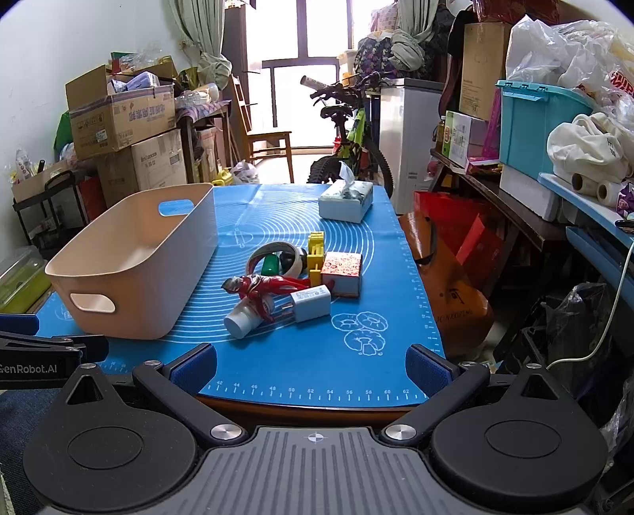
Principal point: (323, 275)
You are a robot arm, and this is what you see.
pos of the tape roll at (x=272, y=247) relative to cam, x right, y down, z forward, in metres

(-0.068, -0.048, 0.451)

